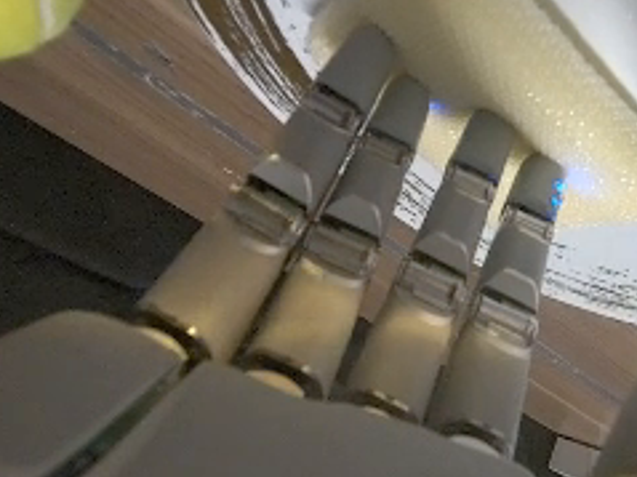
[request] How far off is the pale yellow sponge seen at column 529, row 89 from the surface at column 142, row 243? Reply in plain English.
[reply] That's roughly 47.4 cm.
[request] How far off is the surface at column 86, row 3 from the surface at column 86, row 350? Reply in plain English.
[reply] That's roughly 21.2 cm.
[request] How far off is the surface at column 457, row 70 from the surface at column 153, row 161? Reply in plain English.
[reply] That's roughly 31.2 cm.
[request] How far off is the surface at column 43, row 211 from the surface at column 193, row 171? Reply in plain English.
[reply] That's roughly 19.7 cm.
